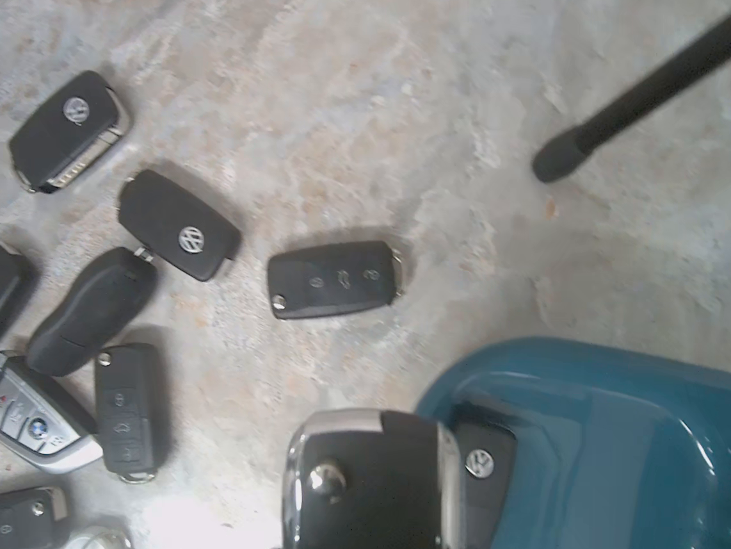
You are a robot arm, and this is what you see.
Give me the longest visible dimension of the black key at 333,278. In centimetres, please. Format: JSON -> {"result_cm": 6.6}
how far the chrome-edged car key at 22,407 from the black key at 333,278
In centimetres, please. Format: JSON -> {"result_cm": 18.8}
Range to the chrome-edged car key at 22,407? In centimetres, please. Format: JSON -> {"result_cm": 24.0}
